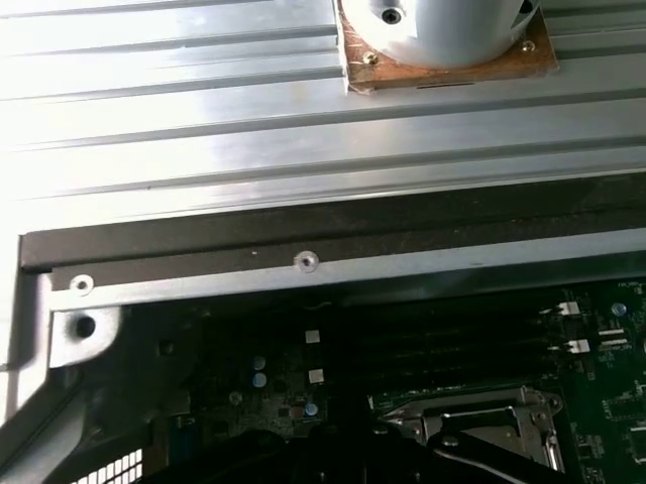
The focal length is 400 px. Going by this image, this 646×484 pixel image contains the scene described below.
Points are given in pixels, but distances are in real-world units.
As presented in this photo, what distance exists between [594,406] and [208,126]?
11.90 inches

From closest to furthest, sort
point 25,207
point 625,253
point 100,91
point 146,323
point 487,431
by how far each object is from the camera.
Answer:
point 625,253 → point 146,323 → point 487,431 → point 25,207 → point 100,91

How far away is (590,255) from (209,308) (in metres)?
0.149

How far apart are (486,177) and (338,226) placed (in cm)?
22.2

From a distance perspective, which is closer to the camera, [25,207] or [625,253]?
[625,253]

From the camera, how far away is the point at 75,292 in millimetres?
88

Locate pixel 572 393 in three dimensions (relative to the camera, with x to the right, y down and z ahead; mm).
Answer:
(140, 83, 222)

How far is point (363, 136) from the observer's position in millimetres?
287

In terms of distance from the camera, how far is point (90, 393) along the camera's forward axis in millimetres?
102

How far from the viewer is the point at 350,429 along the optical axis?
0.112m

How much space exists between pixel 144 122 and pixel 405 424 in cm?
26.7

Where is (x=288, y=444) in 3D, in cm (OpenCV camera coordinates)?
(-0.9, 5.0, 10.1)

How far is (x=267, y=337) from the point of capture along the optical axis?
0.756ft

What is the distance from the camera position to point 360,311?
23.4cm

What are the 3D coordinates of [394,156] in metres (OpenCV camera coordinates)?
(0.050, -0.064, 0.283)

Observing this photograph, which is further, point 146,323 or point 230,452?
point 146,323

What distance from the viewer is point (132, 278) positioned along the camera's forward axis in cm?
8.8

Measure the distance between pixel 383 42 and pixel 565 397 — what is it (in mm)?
260

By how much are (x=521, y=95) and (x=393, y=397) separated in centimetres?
23.7

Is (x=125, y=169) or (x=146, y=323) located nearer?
(x=146, y=323)

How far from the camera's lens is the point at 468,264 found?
0.089 metres

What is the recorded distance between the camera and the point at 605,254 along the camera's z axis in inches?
3.56

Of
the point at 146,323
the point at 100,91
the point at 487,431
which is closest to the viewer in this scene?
the point at 146,323
